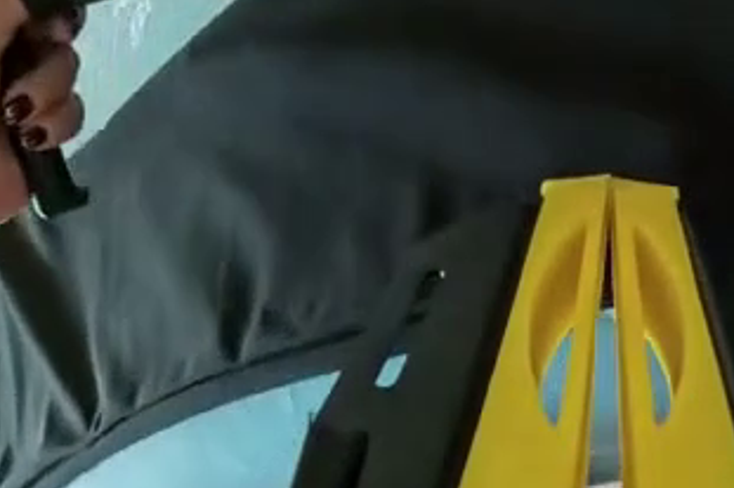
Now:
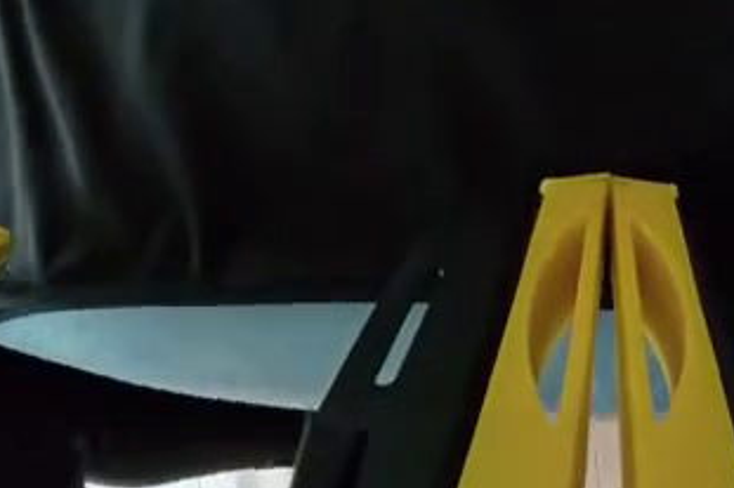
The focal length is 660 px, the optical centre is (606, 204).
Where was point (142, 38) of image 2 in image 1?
[90, 257]
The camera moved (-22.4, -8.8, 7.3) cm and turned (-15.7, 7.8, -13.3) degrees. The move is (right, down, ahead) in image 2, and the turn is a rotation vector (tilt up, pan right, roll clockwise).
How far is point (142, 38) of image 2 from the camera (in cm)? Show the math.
Match in image 1: (90, 257)
Lens distortion: too large to triangulate
Depth ≈ 30.4 cm
